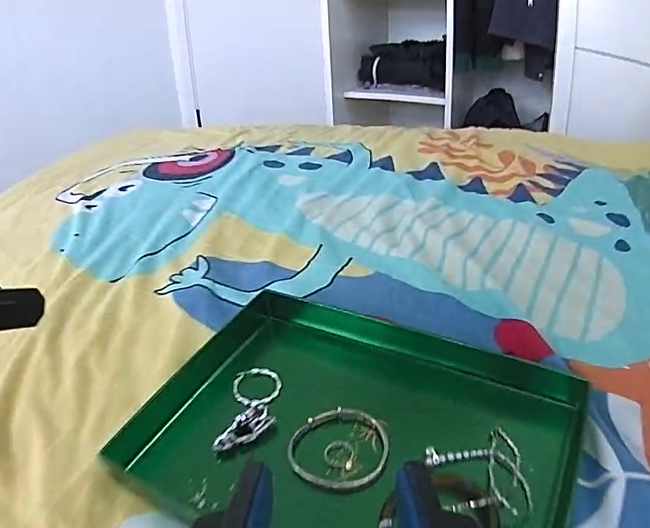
Question: I want to know how far point (642, 51) is from the camera. Tell me briefly.
Answer: Judging by eye, point (642, 51) is 41.0 inches from the camera.

Question: If I'm looking through this camera, how far away is point (515, 208)? Tell me briefly.
Answer: Point (515, 208) lies at roughly 25.5 inches from the camera.

Question: Compute the depth difference, point (230, 201) minus point (638, 280). Use a full sentence.
Answer: The front-to-back separation from point (638, 280) back to point (230, 201) is 9.3 inches.

Question: distance from point (638, 280) to point (515, 208)? Use a full sentence.
Answer: Measured point to point, point (638, 280) and point (515, 208) are 8.3 inches apart.

Question: Report the depth value at point (537, 125). Use a full sentence.
Answer: In this image, the depth of point (537, 125) is roughly 60.8 inches.

Question: Measured from the camera, is point (249, 8) farther than point (43, 396)?
Answer: Yes

